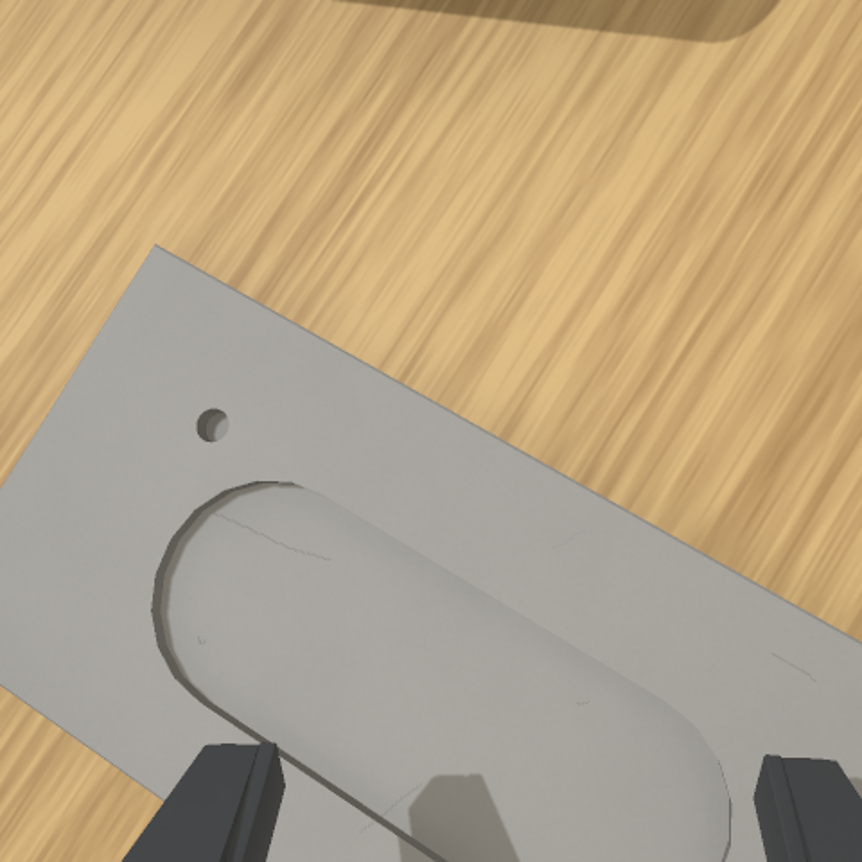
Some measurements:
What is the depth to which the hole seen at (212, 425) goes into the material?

~0.4 centimetres

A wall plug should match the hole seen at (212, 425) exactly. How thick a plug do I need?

~0.7 centimetres

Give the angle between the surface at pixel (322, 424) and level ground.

~0°

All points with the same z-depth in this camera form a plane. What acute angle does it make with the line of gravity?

~74°

